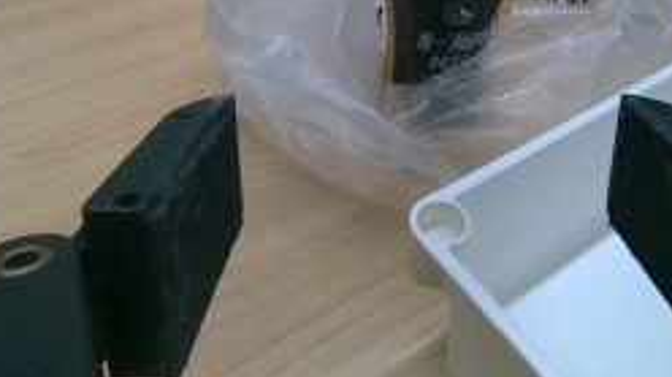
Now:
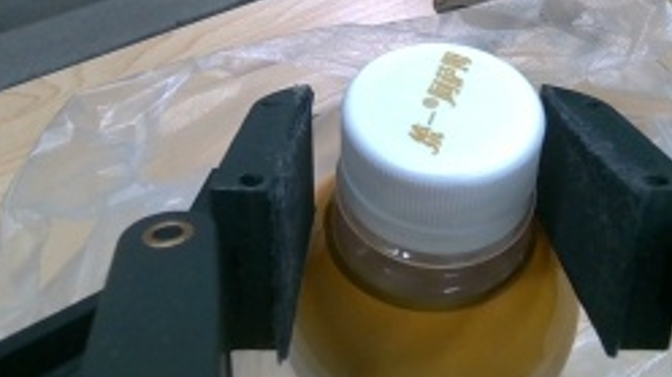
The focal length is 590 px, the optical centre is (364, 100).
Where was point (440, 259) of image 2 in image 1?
out of view
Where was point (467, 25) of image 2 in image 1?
out of view
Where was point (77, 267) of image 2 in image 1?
out of view
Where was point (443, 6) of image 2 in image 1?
out of view
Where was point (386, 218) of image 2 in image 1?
out of view
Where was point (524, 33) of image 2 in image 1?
out of view
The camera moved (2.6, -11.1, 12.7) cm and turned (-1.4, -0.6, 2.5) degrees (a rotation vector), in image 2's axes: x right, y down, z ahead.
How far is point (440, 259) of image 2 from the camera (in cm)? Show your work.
Match in image 1: out of view, so can't triangulate
Depth ≈ 7.5 cm
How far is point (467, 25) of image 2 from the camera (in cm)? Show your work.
Match in image 1: out of view, so can't triangulate
Depth ≈ 24.7 cm
